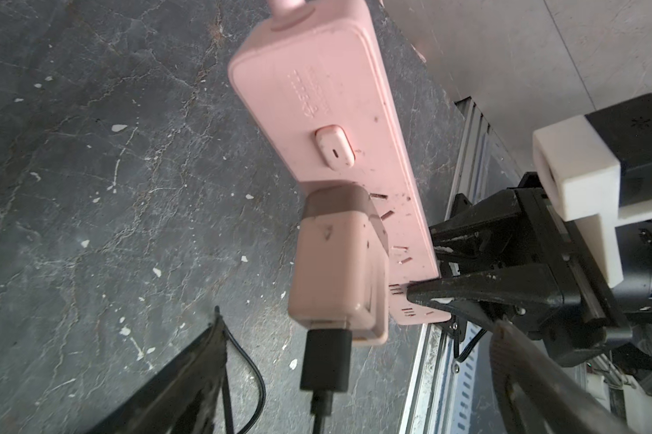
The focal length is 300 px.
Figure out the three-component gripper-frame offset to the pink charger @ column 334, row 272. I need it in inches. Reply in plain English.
0.3 inches to the left, 0.9 inches up and 0.2 inches forward from the fingertips.
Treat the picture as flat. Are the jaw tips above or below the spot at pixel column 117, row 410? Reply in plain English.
In the picture, the jaw tips are above the spot at pixel column 117, row 410.
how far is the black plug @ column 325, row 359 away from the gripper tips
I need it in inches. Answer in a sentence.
The gap is 0.5 inches.
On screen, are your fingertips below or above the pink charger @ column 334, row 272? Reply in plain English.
In the 2D image, the fingertips are below the pink charger @ column 334, row 272.
